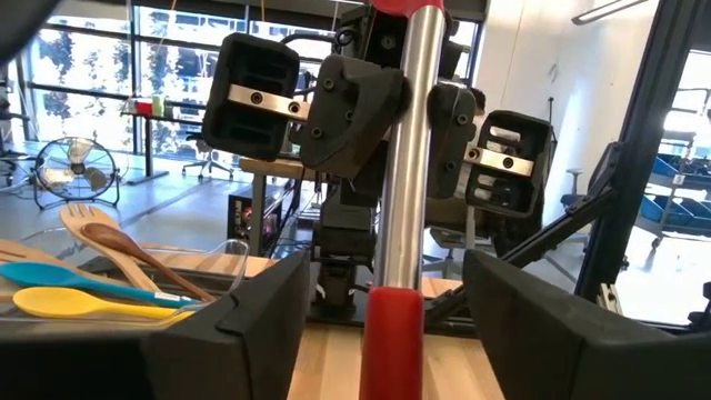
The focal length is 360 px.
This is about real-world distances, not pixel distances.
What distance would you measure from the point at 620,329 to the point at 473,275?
40 millimetres

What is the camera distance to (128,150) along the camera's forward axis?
13.361 ft

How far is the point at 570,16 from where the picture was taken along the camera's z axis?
3818 mm

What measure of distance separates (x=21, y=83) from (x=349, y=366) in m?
5.269

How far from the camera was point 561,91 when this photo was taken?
3.866m

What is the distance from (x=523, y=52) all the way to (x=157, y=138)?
4216mm

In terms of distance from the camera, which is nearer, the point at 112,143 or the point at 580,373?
the point at 580,373

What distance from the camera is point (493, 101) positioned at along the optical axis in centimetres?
412.3

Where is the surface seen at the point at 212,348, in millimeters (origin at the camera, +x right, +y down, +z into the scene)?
(-20, 20, 50)

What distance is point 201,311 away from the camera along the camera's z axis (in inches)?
2.64

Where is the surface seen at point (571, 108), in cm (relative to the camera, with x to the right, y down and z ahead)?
(226.3, -100.7, 377.8)

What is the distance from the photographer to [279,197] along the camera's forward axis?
2.615 metres

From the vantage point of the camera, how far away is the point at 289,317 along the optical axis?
0.269 feet

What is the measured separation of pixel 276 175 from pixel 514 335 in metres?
1.697

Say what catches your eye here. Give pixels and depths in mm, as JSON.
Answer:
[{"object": "red grip", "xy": [393, 345], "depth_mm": 91}]

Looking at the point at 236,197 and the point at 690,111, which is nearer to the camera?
the point at 236,197

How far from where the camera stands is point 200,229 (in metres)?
2.915

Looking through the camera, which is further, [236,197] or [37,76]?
[37,76]
